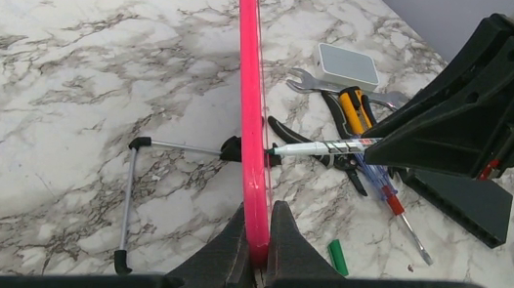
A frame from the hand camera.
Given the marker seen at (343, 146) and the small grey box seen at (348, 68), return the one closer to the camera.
The marker
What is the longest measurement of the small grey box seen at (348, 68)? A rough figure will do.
About 11 cm
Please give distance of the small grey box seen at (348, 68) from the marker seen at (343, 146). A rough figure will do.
About 36 cm
